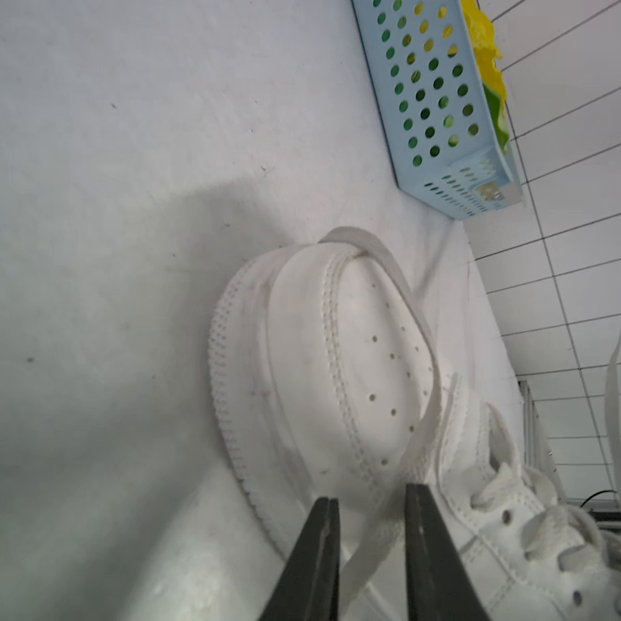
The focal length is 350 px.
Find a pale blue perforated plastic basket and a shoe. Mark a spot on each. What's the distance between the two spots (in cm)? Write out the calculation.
Pale blue perforated plastic basket: pixel (454, 169), depth: about 27.0 cm
Shoe: pixel (347, 415), depth: about 8.8 cm
Difference across the image: about 15.1 cm
Depth difference = 27.0 - 8.8 = 18.2 cm
Total distance = sqrt(difference across the image^2 + depth difference^2) = sqrt(15.1^2 + 18.2^2) = 23.6 cm
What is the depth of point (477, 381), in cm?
37.6
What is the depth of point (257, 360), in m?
0.094
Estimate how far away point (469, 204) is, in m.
0.378
